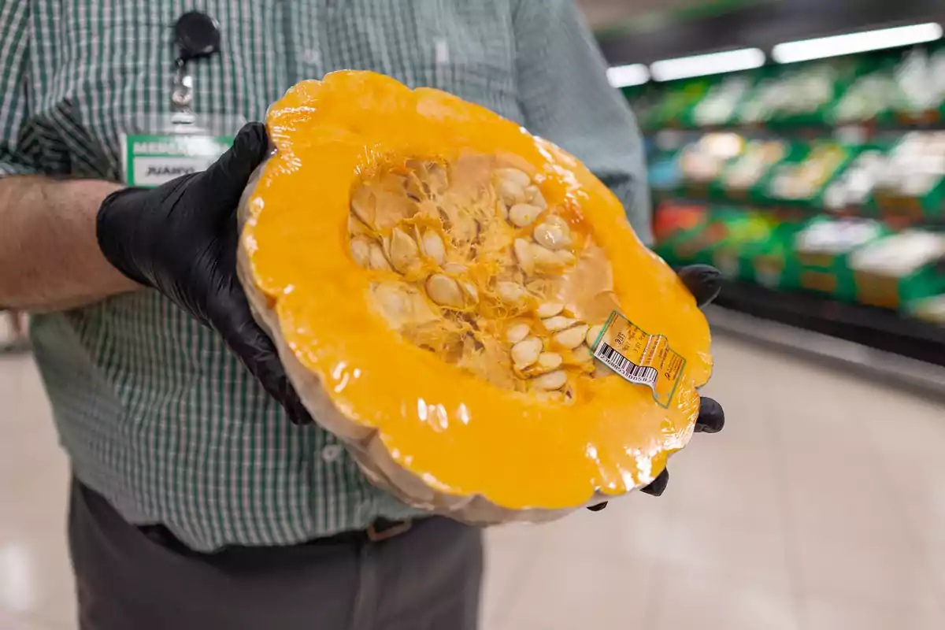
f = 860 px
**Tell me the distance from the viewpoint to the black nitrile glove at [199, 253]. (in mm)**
The camera is 580 mm from the black nitrile glove at [199, 253].

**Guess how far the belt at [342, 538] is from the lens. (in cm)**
It's 80.1 cm away.

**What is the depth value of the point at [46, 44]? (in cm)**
Estimated at 69.2 cm.

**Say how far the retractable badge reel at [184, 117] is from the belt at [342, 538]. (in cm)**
Roughly 39.7 cm in a straight line.

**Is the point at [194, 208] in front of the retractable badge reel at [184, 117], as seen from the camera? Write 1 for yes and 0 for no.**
1

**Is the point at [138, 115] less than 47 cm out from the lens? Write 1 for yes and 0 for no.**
0

